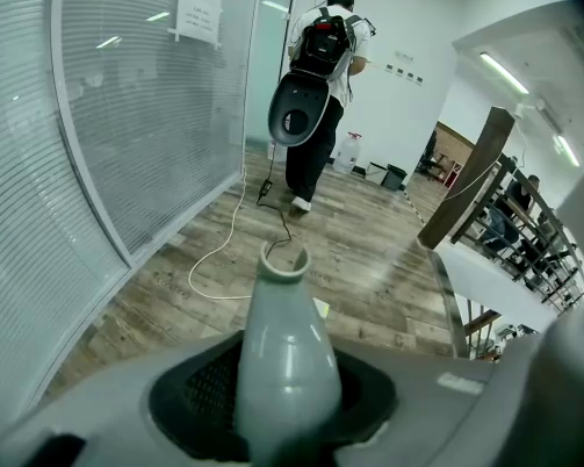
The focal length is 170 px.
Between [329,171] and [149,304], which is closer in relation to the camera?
[149,304]

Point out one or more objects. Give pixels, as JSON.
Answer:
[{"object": "grey dustpan handle", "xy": [287, 342]}]

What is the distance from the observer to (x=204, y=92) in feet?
2.830

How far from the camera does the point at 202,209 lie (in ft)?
4.146

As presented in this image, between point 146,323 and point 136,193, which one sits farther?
point 136,193

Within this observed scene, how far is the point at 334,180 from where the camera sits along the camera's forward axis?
2212 mm

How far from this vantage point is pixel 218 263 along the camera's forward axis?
931 mm

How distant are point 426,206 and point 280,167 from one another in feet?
7.611

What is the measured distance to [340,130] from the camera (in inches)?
90.99

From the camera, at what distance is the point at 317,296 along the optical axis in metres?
0.915

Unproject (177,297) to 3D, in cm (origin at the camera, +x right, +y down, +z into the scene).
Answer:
(-56.1, 31.6, 71.3)

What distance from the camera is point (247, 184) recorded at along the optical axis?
169.3cm

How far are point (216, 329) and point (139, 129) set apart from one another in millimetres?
1000

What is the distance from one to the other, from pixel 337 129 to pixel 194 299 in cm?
263.4

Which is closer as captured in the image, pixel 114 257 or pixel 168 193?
pixel 114 257

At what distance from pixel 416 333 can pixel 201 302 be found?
121.3 centimetres

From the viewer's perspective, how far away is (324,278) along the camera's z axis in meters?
1.024

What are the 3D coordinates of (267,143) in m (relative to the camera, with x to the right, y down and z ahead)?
(-0.331, -1.342, 2.456)
